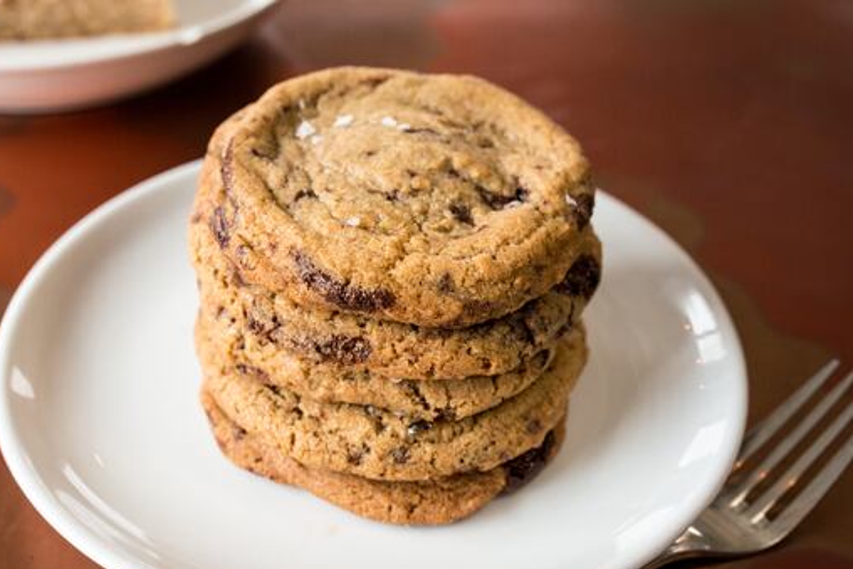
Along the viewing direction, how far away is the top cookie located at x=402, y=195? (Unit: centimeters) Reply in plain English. Somewhere near 34.5 centimetres.
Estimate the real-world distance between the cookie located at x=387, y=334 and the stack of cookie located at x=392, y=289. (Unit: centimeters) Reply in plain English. Looks like 1.2 centimetres.
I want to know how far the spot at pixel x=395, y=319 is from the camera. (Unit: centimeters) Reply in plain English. Approximately 32.9 centimetres.
